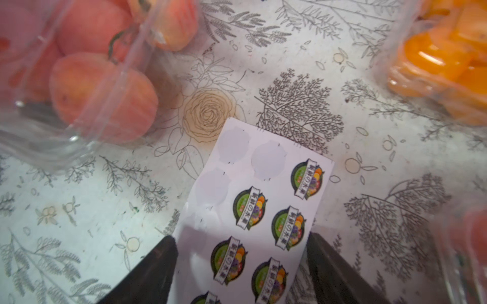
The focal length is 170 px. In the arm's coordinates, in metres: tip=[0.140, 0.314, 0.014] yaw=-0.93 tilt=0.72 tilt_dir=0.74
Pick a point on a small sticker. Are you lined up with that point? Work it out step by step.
Small sticker: at (269, 277)
Spot straight below the gripper: (242, 243)
Gap right in the picture ~ 0.016 m
Gap up in the picture ~ -0.016 m
Picture right, in the arm's axes = (cos(yaw), sin(yaw)) = (cos(-0.93), sin(-0.93)) = (0.598, -0.802)
Picture up, in the arm's axes = (-sin(yaw), cos(yaw)) = (0.802, 0.598)
Move = gap right * picture right + gap up * picture up = 0.016 * (0.598, -0.802) + (-0.016) * (0.802, 0.598) = (-0.003, -0.022) m
New position = tip + move = (0.140, 0.314) + (-0.003, -0.022) = (0.137, 0.292) m
Length of the move = sqrt((-0.003)**2 + (-0.022)**2) = 0.022 m
Lined up (within 0.02 m)? 0.022 >= 0.02, so no
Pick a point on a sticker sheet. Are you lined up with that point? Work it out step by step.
Sticker sheet: at (242, 233)
Spot straight below the gripper: (242, 243)
Gap right in the picture ~ 0.000 m
Gap up in the picture ~ 0.005 m
Picture right, in the arm's axes = (cos(yaw), sin(yaw)) = (cos(-0.93), sin(-0.93)) = (0.598, -0.802)
Picture up, in the arm's axes = (-sin(yaw), cos(yaw)) = (0.802, 0.598)
Move = gap right * picture right + gap up * picture up = 0.000 * (0.598, -0.802) + 0.005 * (0.802, 0.598) = (0.004, 0.003) m
New position = tip + move = (0.140, 0.314) + (0.004, 0.003) = (0.144, 0.317) m
Length of the move = sqrt(0.004**2 + 0.003**2) = 0.005 m
Lined up (within 0.02 m)? 0.005 < 0.02, so yes
